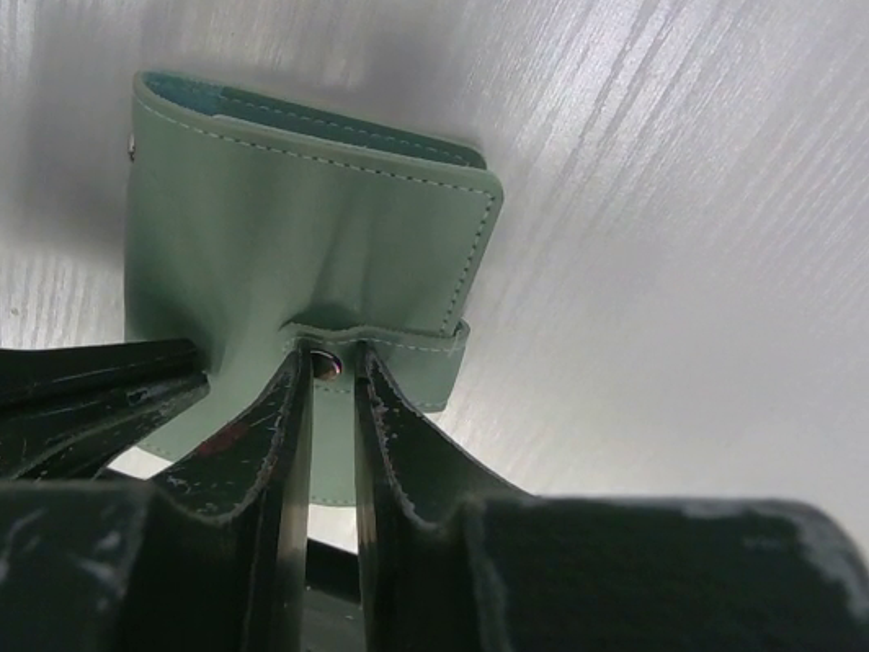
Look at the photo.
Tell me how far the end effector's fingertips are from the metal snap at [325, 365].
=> 5 millimeters.
